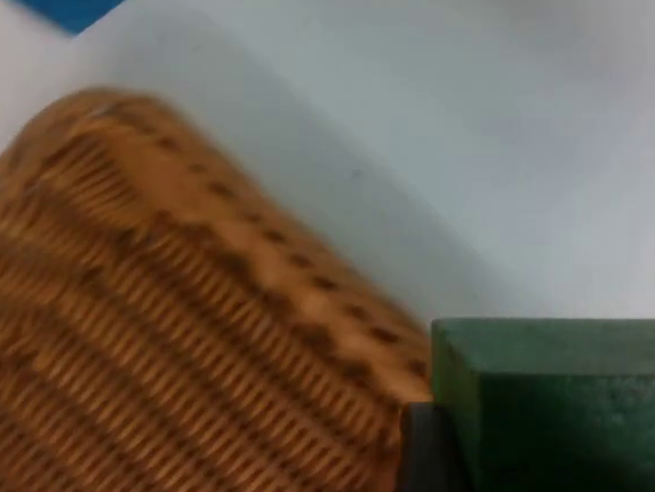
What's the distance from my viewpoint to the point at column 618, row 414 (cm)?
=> ~8.9 cm
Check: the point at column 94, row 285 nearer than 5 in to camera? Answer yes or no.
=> No
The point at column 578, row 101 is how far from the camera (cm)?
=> ~27.3 cm
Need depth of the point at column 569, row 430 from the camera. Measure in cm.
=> ~9.0 cm
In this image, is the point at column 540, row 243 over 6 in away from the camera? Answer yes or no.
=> Yes
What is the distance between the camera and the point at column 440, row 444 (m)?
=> ~0.098 m
